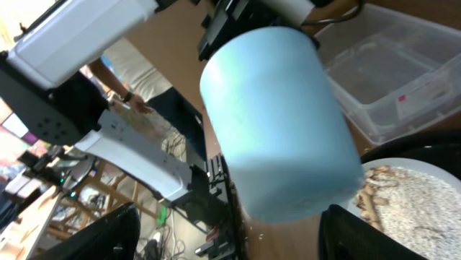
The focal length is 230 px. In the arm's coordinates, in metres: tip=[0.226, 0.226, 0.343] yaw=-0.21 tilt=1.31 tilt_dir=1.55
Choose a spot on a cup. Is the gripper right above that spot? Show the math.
Cup: at (277, 115)
Spot straight below the gripper: below the image
Offset right in the image ≈ 0.031 m
Offset up in the image ≈ 0.038 m
Image right, in the arm's axes = (cos(yaw), sin(yaw)) = (cos(-0.21), sin(-0.21)) = (0.978, -0.208)
Image up, in the arm's axes = (-sin(yaw), cos(yaw)) = (0.208, 0.978)
Move = offset right × image right + offset up × image up = 0.031 × (0.978, -0.208) + 0.038 × (0.208, 0.978) = (0.038, 0.031) m
Goal = tip + move = (0.226, 0.226) + (0.038, 0.031) = (0.264, 0.257) m
Distance to move = √(0.038² + 0.031²) = 0.049 m
Lined up (within 0.02 m)? 0.049 ≥ 0.02, so no
